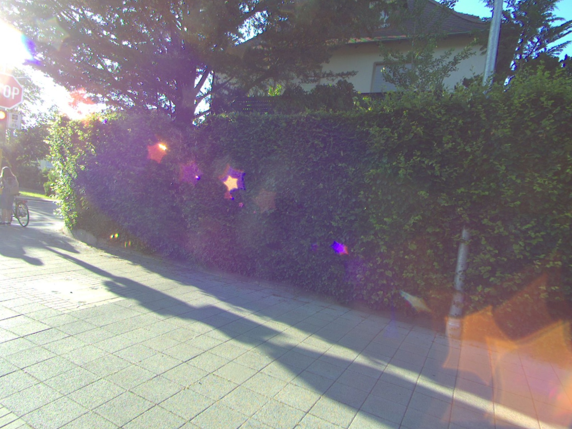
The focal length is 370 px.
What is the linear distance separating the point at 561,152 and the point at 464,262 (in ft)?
5.24

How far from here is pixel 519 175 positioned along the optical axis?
451cm

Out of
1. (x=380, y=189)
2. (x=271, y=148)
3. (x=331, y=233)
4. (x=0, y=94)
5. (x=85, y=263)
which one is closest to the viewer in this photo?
(x=380, y=189)

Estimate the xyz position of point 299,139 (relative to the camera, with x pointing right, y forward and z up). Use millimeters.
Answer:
(207, 5813, 1126)

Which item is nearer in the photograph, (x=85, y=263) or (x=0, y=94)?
(x=85, y=263)

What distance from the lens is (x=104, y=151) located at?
766 centimetres

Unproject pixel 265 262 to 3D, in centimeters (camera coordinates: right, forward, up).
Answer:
(-35, 632, -79)

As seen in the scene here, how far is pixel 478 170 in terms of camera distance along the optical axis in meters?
4.78

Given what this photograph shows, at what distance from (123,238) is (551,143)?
301 inches

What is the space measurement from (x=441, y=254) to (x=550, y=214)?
1263 mm

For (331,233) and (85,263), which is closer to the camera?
(331,233)

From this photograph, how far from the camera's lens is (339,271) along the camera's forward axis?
223 inches

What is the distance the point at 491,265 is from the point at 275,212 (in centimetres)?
311

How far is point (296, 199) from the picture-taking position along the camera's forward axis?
5860 millimetres

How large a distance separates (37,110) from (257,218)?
3318 cm

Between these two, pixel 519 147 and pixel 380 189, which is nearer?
pixel 519 147

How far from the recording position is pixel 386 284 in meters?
5.27

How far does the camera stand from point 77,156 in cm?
833

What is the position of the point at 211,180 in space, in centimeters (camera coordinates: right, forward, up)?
(-137, 662, 59)

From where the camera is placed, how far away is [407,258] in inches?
202

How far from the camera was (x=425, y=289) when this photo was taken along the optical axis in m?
4.99

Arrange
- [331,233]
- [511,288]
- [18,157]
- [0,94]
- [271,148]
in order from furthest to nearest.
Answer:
1. [18,157]
2. [0,94]
3. [271,148]
4. [331,233]
5. [511,288]

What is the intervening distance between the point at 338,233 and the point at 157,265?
3.68m
